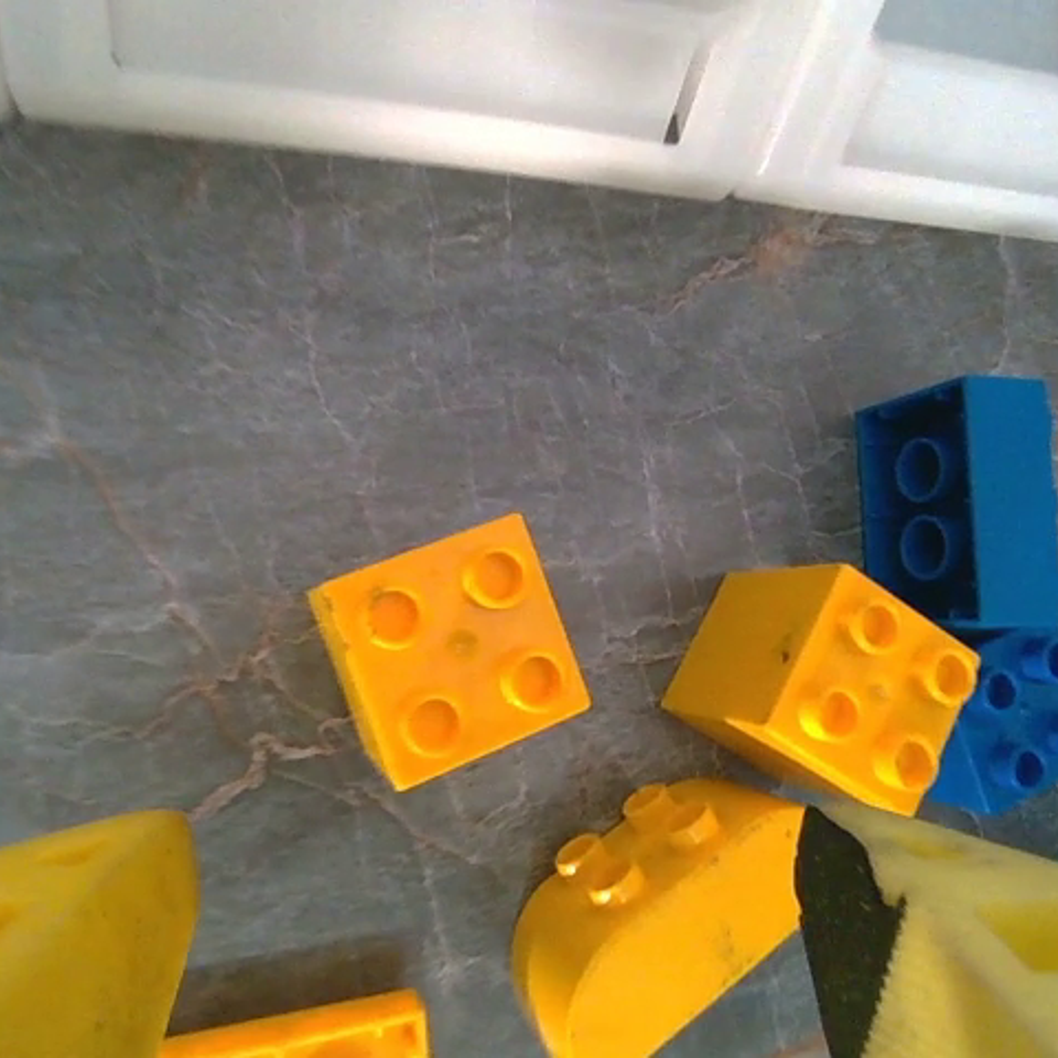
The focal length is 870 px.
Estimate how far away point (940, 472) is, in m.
0.17
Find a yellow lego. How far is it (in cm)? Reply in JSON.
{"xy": [446, 638], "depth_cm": 12.5}
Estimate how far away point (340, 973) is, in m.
0.15
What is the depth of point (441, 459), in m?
0.17
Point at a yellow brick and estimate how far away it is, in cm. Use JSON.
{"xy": [655, 913], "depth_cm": 13.7}
